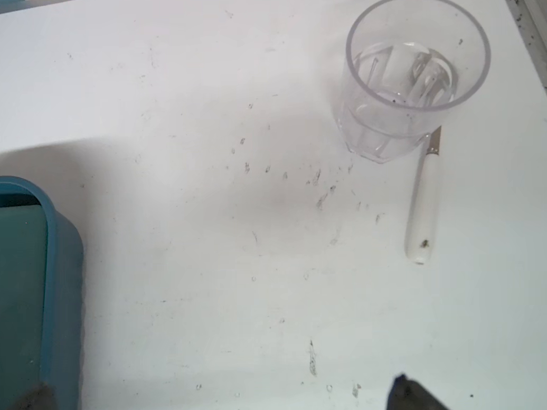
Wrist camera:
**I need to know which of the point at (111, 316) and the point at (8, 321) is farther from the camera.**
The point at (111, 316).

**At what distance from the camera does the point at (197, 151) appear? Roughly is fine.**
31 centimeters.

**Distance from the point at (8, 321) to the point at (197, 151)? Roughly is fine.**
19 centimeters.

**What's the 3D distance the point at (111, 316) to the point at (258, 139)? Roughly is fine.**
19 centimeters.

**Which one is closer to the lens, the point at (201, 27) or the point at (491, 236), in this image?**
The point at (491, 236).

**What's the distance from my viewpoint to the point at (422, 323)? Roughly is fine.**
27 centimeters.

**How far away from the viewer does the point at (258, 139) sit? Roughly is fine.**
32 centimeters.

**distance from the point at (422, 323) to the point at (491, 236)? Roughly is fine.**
8 centimeters.

